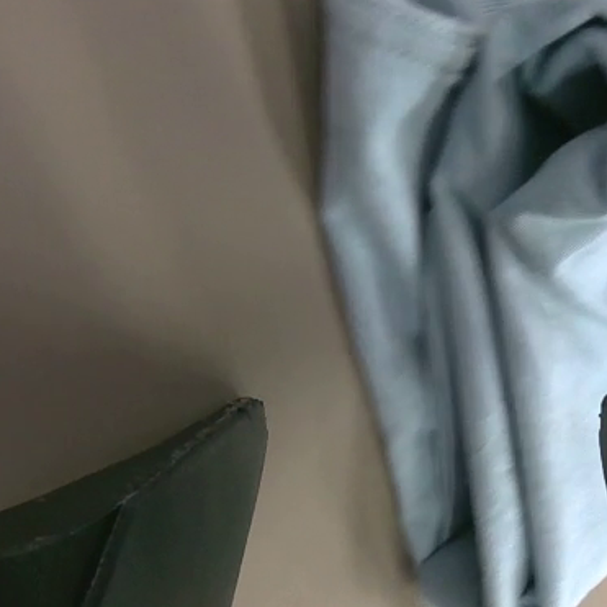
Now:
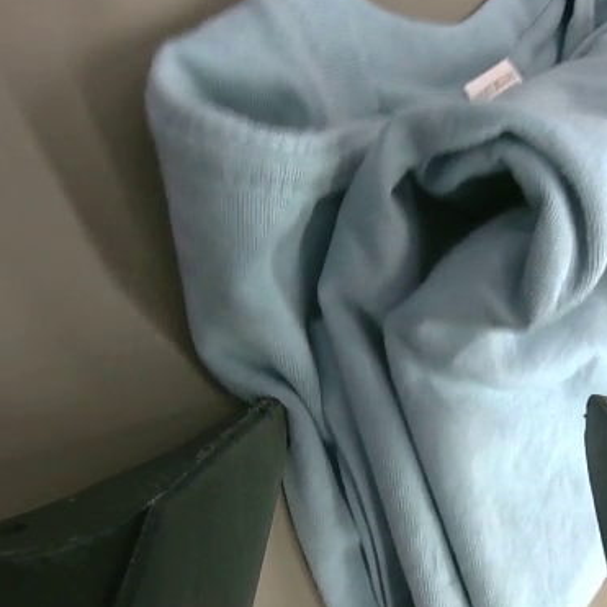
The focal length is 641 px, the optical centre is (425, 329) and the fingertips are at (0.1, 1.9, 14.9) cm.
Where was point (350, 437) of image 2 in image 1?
[439, 322]
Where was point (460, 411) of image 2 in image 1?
[552, 321]
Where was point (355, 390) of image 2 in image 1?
[451, 279]
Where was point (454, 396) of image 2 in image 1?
[549, 307]
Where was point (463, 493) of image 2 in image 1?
[539, 391]
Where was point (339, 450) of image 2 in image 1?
[428, 331]
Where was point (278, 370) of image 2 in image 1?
[387, 246]
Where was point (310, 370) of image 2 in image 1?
[415, 251]
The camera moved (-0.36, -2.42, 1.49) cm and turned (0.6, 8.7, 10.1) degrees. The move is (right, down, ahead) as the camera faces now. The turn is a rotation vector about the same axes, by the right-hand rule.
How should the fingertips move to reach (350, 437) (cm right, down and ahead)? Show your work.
Same point in image 1: (439, 322)
Lens distortion: small
Corrected for the turn = (439, 322) rotated by (-0.6, -8.7, -10.1) degrees = (341, 335)
Disparity in y = 335 - 437 = -102 px
Pixels from centre = 335 - 329 = 6 px
Depth = (focal length * move down - pixels from centre * move ahead) / disparity = (641 * (-2.42) - 6 * 1.49) / (-102) = (-1551.22 - 8.94) / (-102) = -1560.16 / (-102) = 15.3 cm
Right of the camera = (x - centre x) * depth / focal length = (350 - 425) * 15.3 / 641 = -1.8 cm
Down from the camera = (y - centre y) * depth / focal length = (437 - 329) * 15.3 / 641 = 2.6 cm
From the fingertips = (right, down, depth) - fingertips = (-1.8, 2.6, 15.3) - (0.1, 1.9, 14.9) = (-1.9, 0.7, 0.4) cm
Between the fingers? yes
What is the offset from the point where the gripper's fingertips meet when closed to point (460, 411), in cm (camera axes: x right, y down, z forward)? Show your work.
Same point in image 1: (552, 321)
Lens distortion: small
Corrected for the turn = (552, 321) rotated by (-0.6, -8.7, -10.1) degrees = (451, 314)
Disparity in y = 314 - 411 = -97 px
Pixels from centre = 314 - 329 = -15 px
Depth = (focal length * move down - pixels from centre * move ahead) / disparity = (641 * (-2.42) - (-15) * 1.49) / (-97) = (-1551.22 - (-22.35)) / (-97) = -1528.87 / (-97) = 15.8 cm
Right of the camera = (x - centre x) * depth / focal length = (460 - 425) * 15.8 / 641 = 0.9 cm
Down from the camera = (y - centre y) * depth / focal length = (411 - 329) * 15.8 / 641 = 2.0 cm
From the fingertips = (right, down, depth) - fingertips = (0.9, 2.0, 15.8) - (0.1, 1.9, 14.9) = (0.8, 0.1, 0.9) cm
Between the fingers? yes
